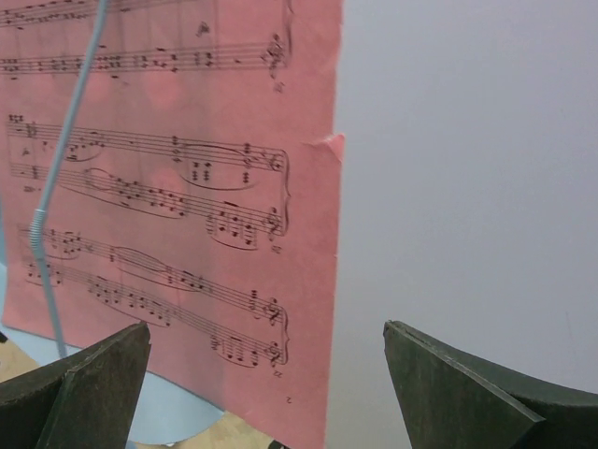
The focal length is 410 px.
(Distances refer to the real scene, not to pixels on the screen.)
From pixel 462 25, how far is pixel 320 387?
1.258 feet

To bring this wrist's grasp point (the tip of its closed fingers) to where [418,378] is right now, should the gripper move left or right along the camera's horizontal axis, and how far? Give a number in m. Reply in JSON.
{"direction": "right", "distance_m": 0.045}

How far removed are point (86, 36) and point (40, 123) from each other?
0.186ft

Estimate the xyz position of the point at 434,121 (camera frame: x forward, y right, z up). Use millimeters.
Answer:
(425, 137, 105)

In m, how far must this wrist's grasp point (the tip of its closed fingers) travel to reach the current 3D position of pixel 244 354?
0.026

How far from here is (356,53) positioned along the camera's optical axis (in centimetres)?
46.0

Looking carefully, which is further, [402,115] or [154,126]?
[402,115]

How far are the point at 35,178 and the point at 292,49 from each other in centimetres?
16.7

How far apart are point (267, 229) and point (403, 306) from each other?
0.382 metres

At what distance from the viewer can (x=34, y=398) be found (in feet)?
0.227

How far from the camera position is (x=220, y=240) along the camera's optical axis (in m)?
0.152

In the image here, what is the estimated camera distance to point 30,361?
0.727m

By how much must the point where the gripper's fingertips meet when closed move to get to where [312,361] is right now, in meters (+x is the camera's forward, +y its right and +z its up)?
(0.001, 0.017, -0.012)

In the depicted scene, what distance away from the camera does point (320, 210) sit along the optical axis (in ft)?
0.416

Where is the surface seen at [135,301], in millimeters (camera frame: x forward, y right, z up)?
(194, -81, -38)

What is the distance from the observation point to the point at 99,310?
20.8cm

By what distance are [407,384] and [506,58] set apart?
0.362m

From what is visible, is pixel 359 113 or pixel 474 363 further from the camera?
pixel 359 113

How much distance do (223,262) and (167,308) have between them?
4.9 centimetres

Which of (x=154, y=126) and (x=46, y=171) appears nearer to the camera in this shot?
(x=154, y=126)

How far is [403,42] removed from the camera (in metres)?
0.430

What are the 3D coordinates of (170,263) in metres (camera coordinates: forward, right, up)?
(0.173, -0.056, -0.017)

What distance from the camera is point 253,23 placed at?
0.397 feet

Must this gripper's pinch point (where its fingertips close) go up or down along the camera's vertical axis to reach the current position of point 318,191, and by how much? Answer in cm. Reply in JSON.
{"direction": "up", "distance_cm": 4.8}

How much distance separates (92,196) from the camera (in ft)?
0.620

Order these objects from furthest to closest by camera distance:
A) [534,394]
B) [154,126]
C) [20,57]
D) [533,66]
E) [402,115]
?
[402,115], [533,66], [20,57], [154,126], [534,394]

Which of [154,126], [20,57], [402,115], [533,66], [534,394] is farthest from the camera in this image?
[402,115]
